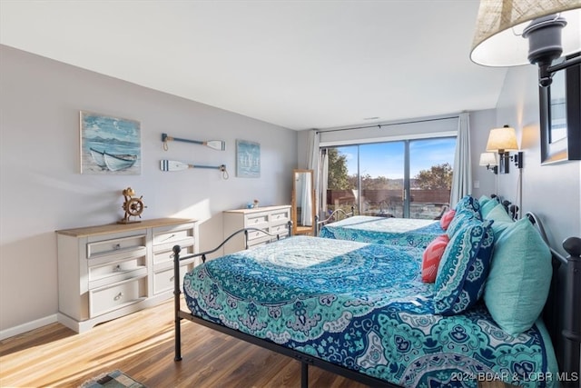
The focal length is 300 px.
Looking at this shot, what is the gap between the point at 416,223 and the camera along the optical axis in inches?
168

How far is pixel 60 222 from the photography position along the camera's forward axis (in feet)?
9.57

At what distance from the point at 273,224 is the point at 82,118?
312 cm

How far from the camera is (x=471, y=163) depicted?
488 centimetres

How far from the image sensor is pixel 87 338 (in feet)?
8.44

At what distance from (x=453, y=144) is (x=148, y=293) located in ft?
16.8

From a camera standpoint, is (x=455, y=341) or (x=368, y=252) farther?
(x=368, y=252)

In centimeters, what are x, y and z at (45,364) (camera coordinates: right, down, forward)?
(-178, 124, 219)

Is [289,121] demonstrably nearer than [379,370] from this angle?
No

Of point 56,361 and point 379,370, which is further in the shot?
point 56,361

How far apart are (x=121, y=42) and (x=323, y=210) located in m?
4.81

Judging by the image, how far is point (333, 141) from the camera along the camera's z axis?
6.22 metres

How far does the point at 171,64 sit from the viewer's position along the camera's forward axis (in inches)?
116

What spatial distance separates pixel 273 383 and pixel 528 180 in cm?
224

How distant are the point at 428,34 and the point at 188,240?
3.22 metres

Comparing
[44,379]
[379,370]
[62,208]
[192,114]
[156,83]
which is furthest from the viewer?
[192,114]

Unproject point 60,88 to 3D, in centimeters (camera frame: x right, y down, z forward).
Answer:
(-224, -102, 292)

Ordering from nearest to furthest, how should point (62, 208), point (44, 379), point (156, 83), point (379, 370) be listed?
point (379, 370) < point (44, 379) < point (62, 208) < point (156, 83)

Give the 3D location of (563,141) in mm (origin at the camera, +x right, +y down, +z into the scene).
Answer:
(1118, -216, 1231)

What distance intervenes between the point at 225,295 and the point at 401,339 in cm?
112

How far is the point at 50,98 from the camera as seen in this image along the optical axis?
2.85m

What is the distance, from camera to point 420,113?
4.95 m

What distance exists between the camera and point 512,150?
2559mm
